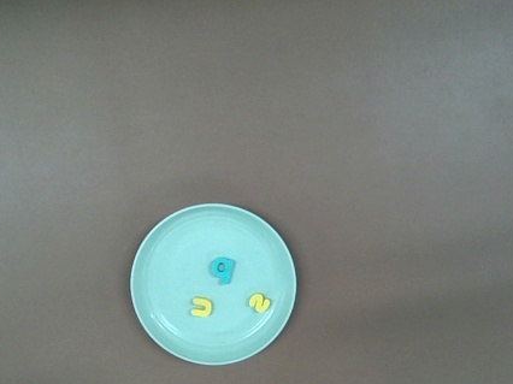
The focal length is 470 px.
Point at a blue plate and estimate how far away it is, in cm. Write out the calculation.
Location: (213, 271)
Edges: (130, 284), (295, 284)
Apparent size = 295 − 130 = 165 px
Physical size ≈ 19.9 cm
Depth = focal length × physical size / apparent size = 470 × 19.9 / 165 = 56.7 cm
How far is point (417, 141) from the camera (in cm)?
55.9
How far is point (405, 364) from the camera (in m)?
0.605
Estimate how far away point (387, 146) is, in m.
0.559
